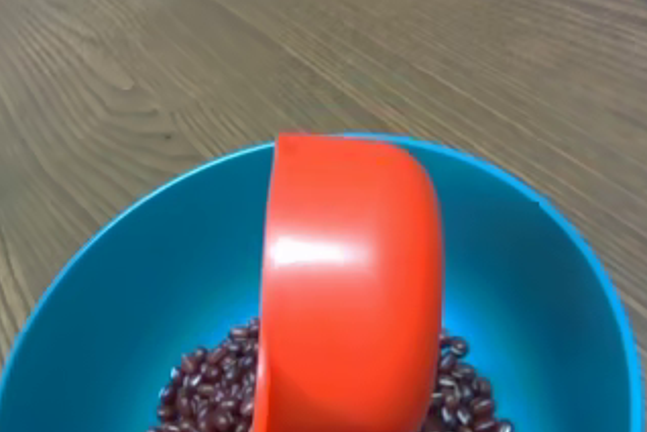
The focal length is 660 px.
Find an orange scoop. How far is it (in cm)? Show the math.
Location: (353, 219)
Opposite edges: (260, 351), (434, 364)
Apparent span = sqrt((434 - 260)^2 + (364 - 351)^2) = 174 px
Physical span: about 2.9 cm
Distance = focal length * physical span / apparent span = 660 * 2.9 / 174 = 11.0 cm
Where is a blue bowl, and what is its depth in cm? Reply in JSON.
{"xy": [149, 296], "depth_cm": 23.1}
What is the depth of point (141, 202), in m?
0.215
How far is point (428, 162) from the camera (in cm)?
19.9
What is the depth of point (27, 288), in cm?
35.9
